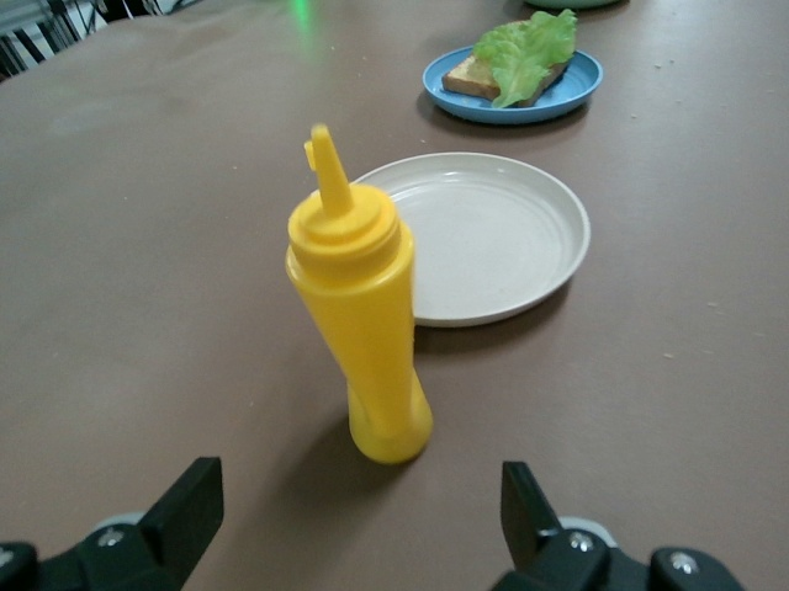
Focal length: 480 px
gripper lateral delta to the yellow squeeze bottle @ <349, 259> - Left: 0.4 cm.
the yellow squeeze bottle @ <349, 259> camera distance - 14.4 cm.
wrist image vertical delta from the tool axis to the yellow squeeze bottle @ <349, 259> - Up: 7.3 cm.
